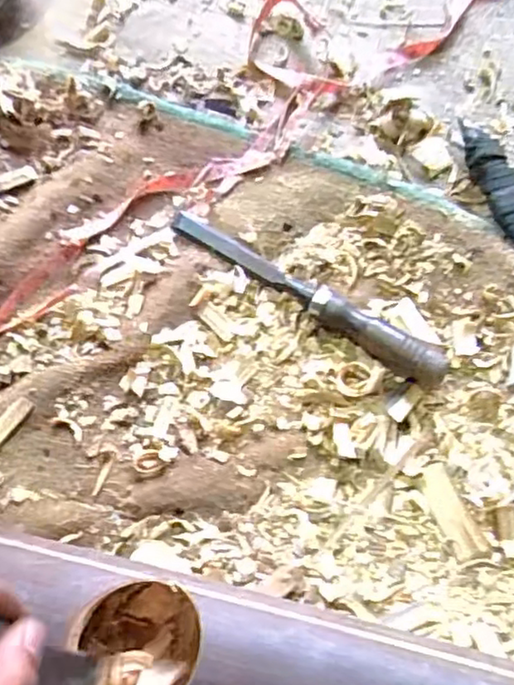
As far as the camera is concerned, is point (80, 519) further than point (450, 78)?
No

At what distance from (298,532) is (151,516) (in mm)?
103

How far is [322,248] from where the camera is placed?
0.504 metres

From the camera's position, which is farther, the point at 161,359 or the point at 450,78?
the point at 450,78

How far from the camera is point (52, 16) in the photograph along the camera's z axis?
0.607 metres

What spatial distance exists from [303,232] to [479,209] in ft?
0.468

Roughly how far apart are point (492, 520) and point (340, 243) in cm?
23.4

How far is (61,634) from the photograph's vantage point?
35.3 cm

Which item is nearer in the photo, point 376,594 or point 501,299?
point 376,594

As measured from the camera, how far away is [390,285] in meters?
0.492

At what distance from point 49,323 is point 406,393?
0.899 feet

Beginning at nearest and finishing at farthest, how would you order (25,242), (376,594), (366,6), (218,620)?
(218,620) → (376,594) → (25,242) → (366,6)

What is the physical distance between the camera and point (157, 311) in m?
0.498

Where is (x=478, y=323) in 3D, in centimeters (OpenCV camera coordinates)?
(16.3, -1.4, 46.5)

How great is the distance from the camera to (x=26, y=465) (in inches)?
18.64

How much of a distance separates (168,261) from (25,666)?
1.000ft

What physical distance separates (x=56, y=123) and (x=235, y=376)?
263mm

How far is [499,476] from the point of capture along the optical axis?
1.422 feet

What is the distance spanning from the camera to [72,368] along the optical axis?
1.609 feet

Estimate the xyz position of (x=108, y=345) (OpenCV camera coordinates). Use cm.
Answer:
(-11.1, 0.3, 49.3)

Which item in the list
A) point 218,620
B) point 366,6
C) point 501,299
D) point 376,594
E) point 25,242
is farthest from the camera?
point 366,6

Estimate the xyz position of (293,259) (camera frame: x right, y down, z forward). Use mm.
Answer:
(29, -64, 503)

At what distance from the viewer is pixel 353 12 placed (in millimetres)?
579
